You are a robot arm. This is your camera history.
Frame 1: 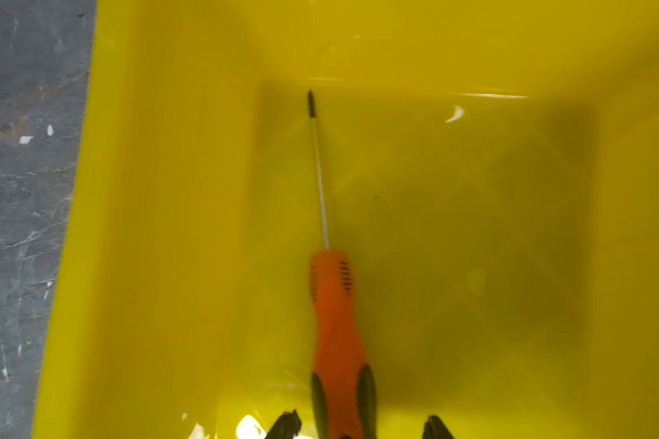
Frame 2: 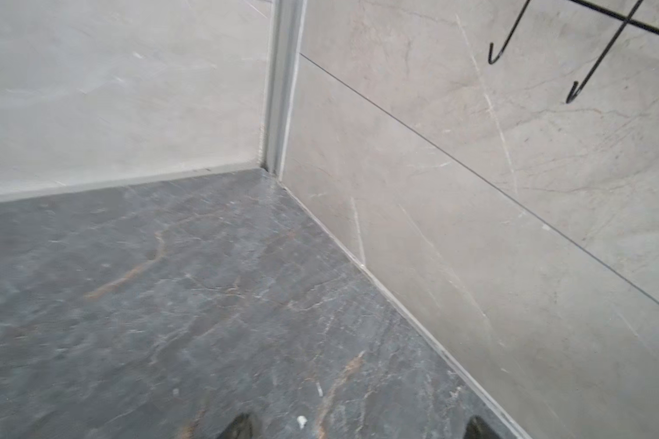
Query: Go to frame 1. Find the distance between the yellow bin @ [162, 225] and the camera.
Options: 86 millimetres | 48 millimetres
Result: 86 millimetres
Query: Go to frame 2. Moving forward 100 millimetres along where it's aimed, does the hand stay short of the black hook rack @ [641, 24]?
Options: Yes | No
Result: Yes
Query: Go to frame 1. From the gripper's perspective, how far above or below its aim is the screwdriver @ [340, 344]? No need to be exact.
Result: Up: 7 millimetres
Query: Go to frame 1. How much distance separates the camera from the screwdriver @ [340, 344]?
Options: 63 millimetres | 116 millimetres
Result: 116 millimetres
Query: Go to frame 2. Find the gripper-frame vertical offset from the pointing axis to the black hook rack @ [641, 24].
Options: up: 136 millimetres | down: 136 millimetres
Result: up: 136 millimetres
